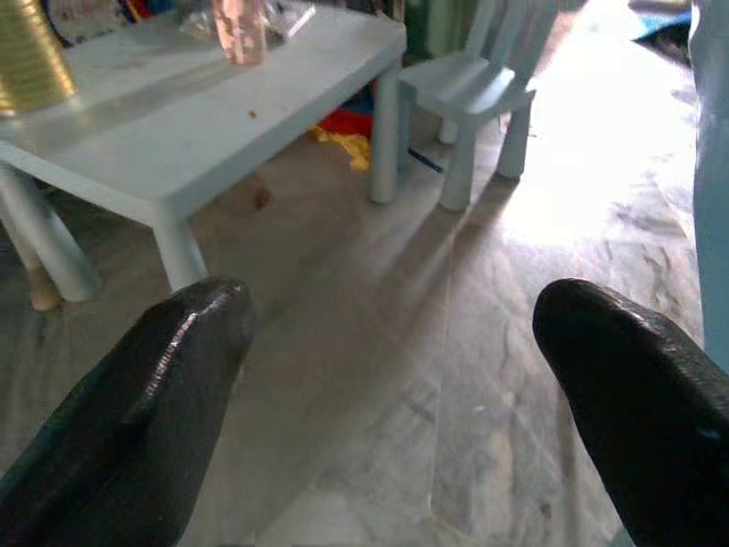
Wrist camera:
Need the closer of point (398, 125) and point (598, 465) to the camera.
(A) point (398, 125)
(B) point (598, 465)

B

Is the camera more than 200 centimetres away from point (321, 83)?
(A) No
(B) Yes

A

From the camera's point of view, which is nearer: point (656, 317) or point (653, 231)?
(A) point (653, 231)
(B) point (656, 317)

B

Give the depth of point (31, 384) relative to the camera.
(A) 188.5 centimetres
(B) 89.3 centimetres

B

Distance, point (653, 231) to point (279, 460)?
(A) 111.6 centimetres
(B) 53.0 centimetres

A

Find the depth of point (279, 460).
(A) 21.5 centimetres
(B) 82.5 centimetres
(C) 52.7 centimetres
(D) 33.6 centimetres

B

